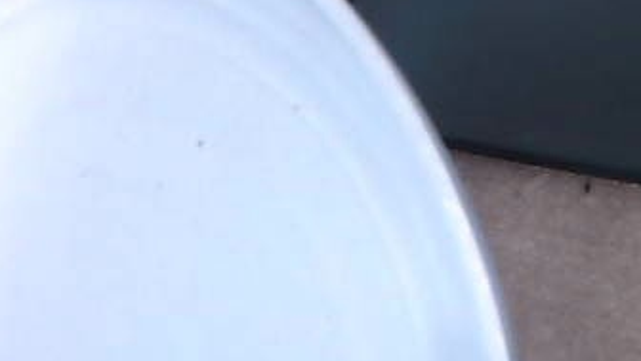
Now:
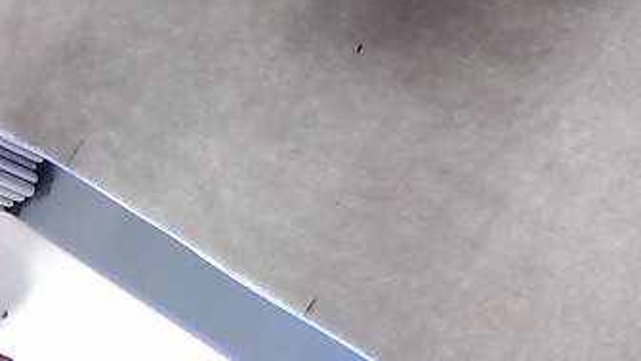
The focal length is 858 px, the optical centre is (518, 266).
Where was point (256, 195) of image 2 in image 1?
out of view
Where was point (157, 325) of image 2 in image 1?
out of view
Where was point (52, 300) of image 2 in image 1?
out of view
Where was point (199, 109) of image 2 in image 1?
out of view
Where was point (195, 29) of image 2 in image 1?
out of view
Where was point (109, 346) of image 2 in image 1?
out of view
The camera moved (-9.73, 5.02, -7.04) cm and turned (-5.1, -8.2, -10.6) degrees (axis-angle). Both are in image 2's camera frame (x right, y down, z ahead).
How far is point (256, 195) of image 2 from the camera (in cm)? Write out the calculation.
In image 1: out of view, so can't triangulate
Depth ≈ 50.6 cm
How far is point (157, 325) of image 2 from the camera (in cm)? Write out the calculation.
In image 1: out of view, so can't triangulate
Depth ≈ 53.4 cm
